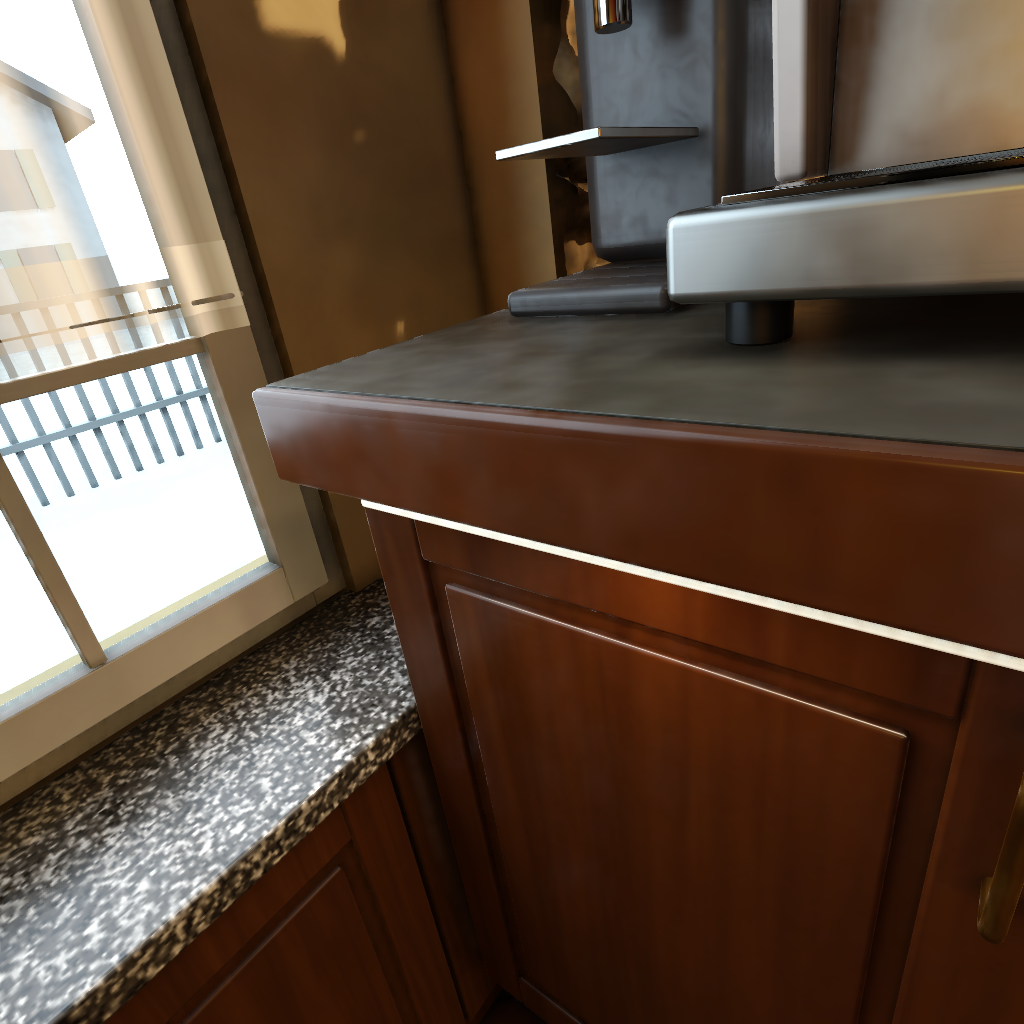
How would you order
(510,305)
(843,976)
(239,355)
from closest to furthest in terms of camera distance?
(843,976) < (510,305) < (239,355)

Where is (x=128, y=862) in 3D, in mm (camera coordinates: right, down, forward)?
(-312, 285, 508)

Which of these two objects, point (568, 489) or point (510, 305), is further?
point (510, 305)

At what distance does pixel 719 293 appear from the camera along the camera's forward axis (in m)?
0.348

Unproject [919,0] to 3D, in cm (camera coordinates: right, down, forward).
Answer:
(28.0, -35.1, 42.8)

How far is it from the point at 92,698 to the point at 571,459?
1.816 feet

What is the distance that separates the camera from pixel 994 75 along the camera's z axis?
422mm

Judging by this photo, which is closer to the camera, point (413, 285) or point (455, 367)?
point (455, 367)

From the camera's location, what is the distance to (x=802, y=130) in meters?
0.449

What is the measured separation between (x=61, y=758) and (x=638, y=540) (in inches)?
24.91

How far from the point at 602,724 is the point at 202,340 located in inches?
20.65

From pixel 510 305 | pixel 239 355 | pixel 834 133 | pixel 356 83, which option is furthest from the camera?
pixel 356 83

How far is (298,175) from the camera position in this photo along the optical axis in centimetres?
68.2

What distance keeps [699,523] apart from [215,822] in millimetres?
496

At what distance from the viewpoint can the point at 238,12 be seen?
0.606m

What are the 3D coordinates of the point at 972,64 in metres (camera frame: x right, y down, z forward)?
(0.314, -0.305, 0.426)

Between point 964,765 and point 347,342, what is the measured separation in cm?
71.0

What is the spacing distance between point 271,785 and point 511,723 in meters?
0.230

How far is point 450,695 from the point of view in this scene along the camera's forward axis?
0.563 metres

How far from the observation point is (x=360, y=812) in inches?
24.55

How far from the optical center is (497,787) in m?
0.582

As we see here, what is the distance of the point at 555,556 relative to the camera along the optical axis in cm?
40.4

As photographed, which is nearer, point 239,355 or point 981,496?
point 981,496
